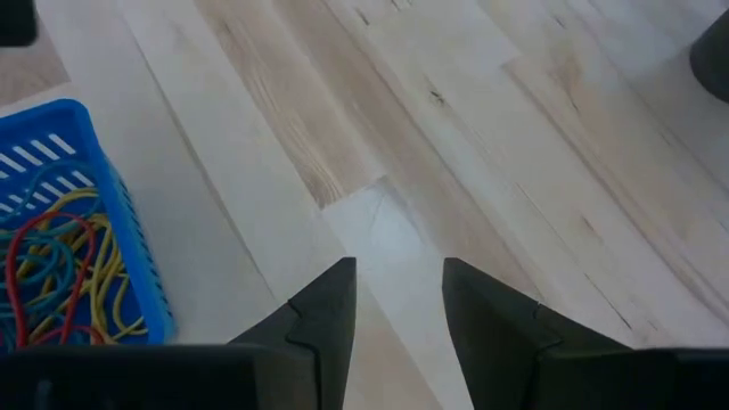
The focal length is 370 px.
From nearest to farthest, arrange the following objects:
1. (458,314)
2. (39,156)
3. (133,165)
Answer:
(458,314), (39,156), (133,165)

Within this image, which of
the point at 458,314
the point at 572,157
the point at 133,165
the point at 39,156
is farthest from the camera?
the point at 572,157

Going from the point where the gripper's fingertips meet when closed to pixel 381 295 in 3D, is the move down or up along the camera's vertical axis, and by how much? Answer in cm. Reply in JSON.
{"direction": "down", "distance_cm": 2.8}

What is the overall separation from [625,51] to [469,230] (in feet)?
0.614

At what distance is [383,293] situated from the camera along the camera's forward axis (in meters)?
0.196

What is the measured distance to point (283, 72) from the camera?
0.765 feet

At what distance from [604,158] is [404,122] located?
0.130 meters

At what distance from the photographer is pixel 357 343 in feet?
0.613

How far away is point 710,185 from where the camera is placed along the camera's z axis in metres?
0.235

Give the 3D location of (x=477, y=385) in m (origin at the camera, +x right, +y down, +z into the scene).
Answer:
(0.025, 0.040, 0.082)

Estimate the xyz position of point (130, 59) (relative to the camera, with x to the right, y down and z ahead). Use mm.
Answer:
(-146, -92, 227)

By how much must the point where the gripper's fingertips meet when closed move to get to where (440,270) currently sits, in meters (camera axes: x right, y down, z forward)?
(0.030, 0.016, 0.093)

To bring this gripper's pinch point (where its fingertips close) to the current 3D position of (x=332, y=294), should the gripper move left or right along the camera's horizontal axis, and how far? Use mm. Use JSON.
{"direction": "left", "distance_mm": 18}

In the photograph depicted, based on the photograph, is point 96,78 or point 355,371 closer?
point 355,371

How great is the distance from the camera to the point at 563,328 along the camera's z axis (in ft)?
0.212

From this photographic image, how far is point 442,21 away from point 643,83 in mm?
147

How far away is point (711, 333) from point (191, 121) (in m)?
0.320

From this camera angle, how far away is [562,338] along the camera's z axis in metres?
0.061

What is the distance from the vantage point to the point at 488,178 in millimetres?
222

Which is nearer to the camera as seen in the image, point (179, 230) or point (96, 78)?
point (179, 230)

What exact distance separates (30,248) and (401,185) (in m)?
0.189

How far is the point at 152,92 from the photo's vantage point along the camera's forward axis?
221 mm

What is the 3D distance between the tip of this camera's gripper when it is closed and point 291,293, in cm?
10.0

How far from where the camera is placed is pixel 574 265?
0.689ft

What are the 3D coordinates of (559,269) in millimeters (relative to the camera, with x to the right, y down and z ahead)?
(110, 35, 209)

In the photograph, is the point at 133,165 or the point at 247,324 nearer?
the point at 247,324
